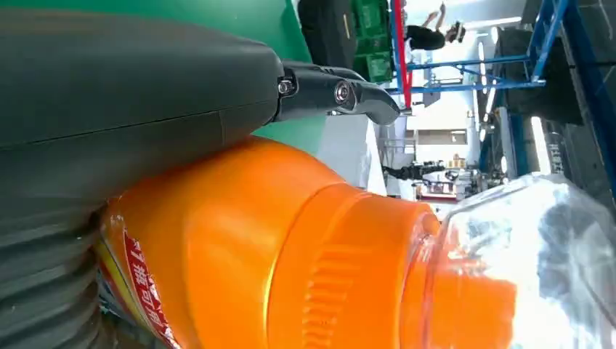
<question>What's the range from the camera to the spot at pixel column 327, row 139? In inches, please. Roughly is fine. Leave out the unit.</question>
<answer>69</answer>
